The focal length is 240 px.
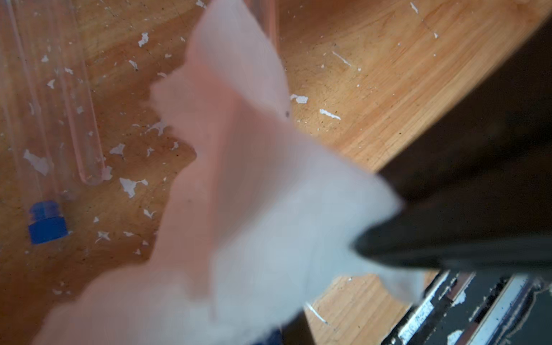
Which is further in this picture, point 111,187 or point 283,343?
point 111,187

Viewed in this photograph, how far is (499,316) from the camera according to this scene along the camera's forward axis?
213 millimetres

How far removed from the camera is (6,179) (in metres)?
0.139

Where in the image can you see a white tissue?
(236,192)

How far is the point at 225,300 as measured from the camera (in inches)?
3.25

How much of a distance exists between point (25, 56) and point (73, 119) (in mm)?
50

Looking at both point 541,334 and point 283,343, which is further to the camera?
point 541,334

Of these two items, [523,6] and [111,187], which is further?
[523,6]

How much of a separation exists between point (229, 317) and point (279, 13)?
0.687 ft

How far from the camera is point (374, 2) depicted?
22.6 centimetres

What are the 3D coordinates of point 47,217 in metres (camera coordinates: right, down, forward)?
(-0.130, 0.024, 0.134)

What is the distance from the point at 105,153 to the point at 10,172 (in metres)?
0.052

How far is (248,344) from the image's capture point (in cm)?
7.7

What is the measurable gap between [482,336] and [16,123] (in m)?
0.367

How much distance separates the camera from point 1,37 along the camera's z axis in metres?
0.147

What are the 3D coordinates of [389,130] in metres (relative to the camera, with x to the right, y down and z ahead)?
(0.098, -0.035, 0.210)

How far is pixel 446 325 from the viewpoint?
0.660 feet

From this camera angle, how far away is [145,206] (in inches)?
6.15
